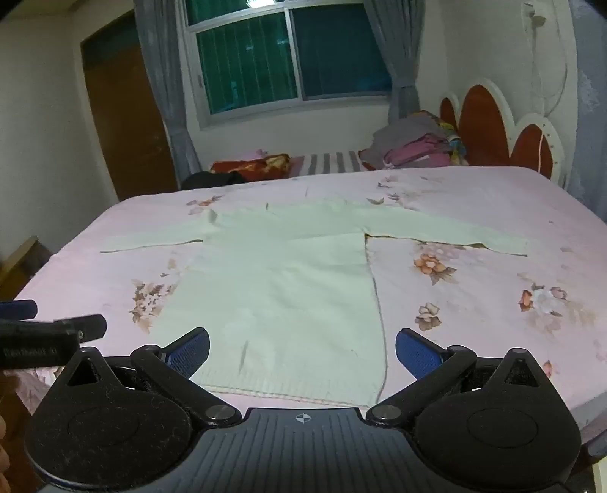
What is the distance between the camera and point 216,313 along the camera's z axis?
0.450m

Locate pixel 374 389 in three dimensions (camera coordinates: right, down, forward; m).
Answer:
(0.087, 0.151, 0.306)

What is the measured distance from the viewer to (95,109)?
2.006 metres

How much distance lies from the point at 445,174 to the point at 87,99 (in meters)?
3.240

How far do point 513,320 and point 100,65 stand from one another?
3.403 m

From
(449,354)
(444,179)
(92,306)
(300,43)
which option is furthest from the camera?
(300,43)

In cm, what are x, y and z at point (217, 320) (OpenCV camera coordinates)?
(-13.4, 9.4, 43.7)

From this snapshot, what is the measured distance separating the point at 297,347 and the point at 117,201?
3.140 m

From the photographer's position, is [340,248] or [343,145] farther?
[343,145]

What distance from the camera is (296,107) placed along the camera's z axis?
2076 mm

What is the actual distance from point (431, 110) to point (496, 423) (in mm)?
2487

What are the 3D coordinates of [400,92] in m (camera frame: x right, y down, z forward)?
(0.774, -1.337, 1.831)

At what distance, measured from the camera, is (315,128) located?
2150 millimetres

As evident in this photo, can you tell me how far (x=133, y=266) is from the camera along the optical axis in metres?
0.623

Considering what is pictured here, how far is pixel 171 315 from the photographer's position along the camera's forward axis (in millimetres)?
462

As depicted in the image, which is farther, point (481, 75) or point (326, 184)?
point (481, 75)

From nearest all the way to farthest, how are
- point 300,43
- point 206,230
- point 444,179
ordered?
point 206,230
point 444,179
point 300,43

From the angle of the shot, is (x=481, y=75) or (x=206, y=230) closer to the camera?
(x=206, y=230)

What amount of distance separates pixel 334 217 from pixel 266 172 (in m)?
1.093

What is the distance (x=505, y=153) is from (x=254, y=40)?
2.031 m

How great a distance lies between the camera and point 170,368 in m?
0.074

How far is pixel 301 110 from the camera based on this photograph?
6.839 feet

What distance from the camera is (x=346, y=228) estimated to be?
62.3 centimetres
